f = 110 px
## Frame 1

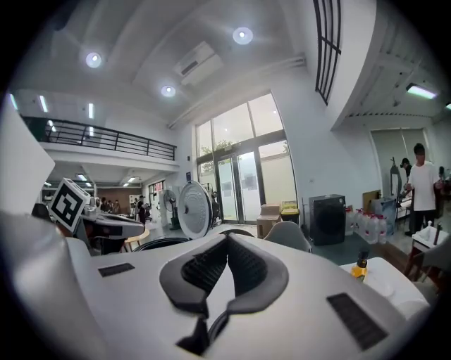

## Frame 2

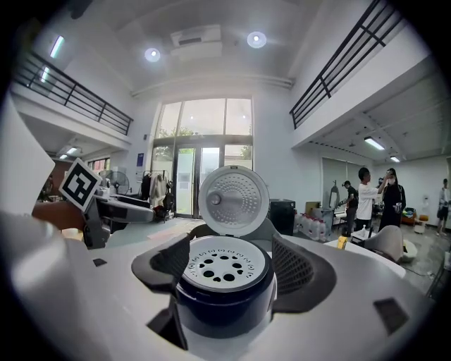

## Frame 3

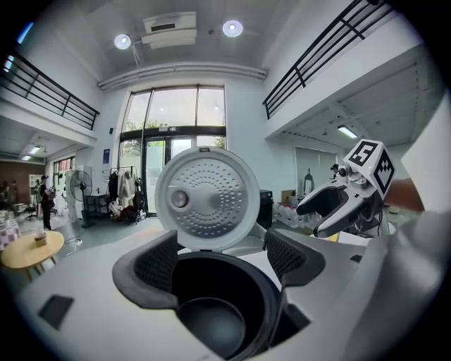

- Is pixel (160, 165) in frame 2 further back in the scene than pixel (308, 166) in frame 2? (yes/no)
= yes
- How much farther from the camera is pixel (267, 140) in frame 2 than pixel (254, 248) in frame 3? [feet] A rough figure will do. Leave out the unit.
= 8
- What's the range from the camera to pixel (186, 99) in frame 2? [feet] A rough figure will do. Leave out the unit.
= 12
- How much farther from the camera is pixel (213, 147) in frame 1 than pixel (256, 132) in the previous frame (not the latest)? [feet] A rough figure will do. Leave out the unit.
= 4
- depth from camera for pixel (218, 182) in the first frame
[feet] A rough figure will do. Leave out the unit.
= 15
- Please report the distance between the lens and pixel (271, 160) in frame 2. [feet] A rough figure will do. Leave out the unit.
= 11
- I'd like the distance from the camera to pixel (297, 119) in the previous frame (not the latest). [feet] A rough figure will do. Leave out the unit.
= 10
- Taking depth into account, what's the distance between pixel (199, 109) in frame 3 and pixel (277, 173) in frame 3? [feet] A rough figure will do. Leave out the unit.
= 12
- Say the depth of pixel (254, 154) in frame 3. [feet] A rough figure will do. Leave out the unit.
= 11
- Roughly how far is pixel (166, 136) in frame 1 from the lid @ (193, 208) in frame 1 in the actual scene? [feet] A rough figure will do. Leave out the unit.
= 20
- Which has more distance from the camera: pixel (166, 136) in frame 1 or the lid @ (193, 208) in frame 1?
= pixel (166, 136) in frame 1
